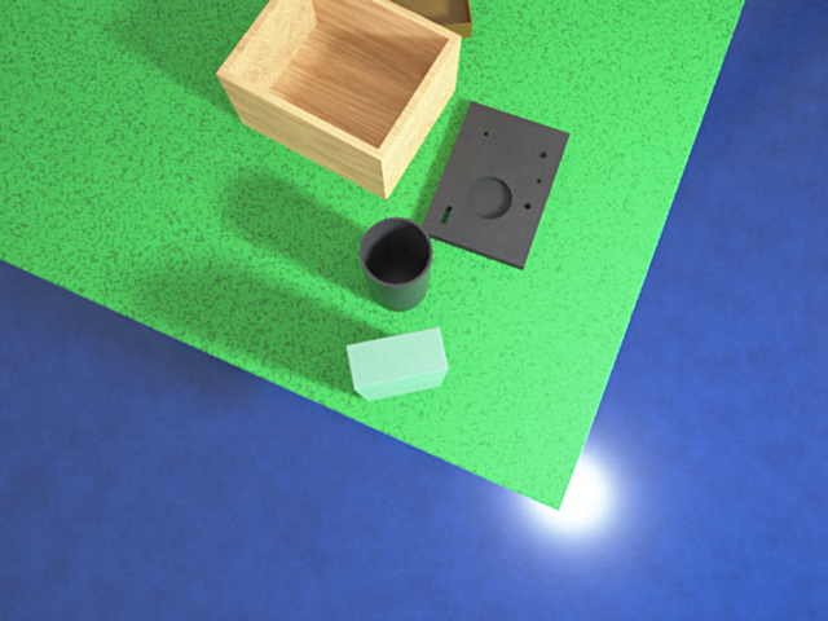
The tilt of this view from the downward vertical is 13 deg.
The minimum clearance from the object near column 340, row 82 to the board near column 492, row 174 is 2.7 centimetres.
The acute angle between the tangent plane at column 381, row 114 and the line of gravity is 90 deg.
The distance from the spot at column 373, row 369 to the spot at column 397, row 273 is 19.4 centimetres.
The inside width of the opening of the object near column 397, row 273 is 6.4 centimetres.
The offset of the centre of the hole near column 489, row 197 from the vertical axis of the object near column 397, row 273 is 14.3 centimetres.
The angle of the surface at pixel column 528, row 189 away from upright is 90 deg.
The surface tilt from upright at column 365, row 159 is 1 deg.
